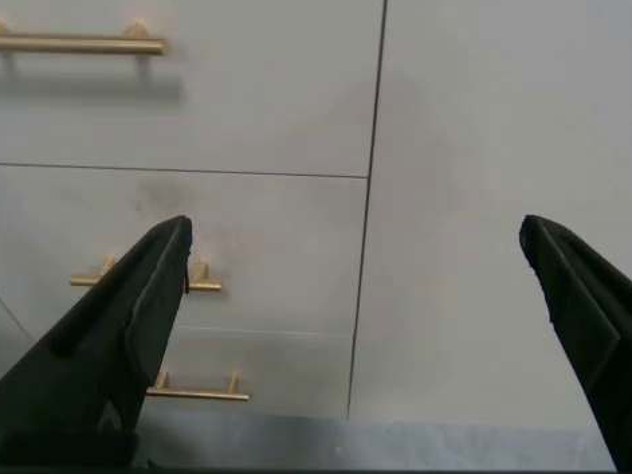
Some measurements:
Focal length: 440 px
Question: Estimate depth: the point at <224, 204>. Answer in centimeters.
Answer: about 36 centimeters

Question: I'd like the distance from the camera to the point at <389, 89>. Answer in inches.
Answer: about 11 inches

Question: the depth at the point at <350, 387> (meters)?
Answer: about 0.61 meters

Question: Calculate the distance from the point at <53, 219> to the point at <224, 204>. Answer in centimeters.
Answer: about 16 centimeters

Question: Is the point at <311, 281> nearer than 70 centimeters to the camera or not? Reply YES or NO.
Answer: YES

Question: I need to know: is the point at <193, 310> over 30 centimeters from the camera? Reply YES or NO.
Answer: YES

